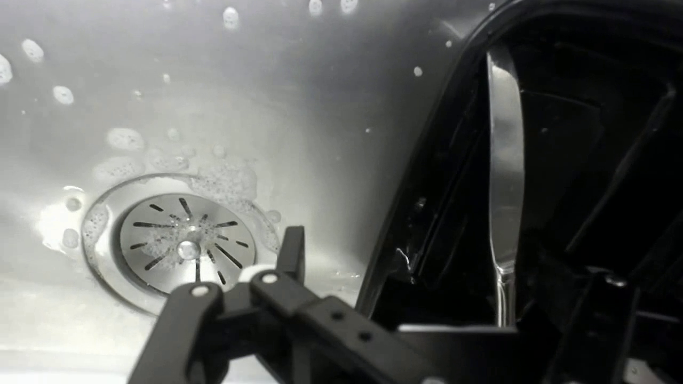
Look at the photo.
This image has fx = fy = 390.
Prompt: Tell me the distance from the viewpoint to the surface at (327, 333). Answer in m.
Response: About 0.086m.

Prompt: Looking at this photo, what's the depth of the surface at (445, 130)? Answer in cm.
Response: About 19.4cm.

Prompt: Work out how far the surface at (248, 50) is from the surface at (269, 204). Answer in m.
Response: About 0.084m.

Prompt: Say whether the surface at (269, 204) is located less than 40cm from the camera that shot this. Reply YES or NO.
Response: YES.

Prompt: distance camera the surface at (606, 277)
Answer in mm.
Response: About 118mm.

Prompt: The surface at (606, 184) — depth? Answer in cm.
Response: About 20.4cm.

